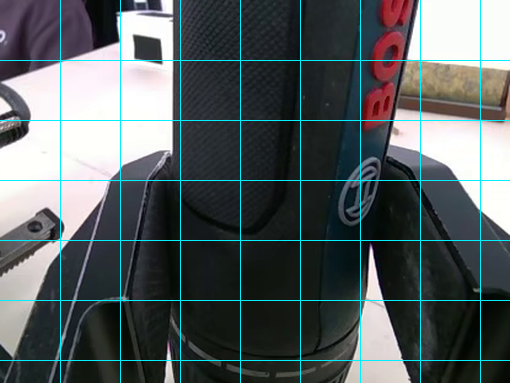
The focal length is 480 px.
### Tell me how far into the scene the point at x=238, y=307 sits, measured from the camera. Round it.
0.08 m.

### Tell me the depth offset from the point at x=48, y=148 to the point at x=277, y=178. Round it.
-0.41 m.

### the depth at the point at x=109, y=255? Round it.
0.06 m.

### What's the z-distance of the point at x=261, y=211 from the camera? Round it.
0.07 m.

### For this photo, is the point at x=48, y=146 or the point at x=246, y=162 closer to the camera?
The point at x=246, y=162.

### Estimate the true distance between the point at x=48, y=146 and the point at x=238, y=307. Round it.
0.45 m.

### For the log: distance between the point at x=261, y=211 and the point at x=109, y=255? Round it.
0.02 m.

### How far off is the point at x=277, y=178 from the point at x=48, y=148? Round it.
0.46 m.

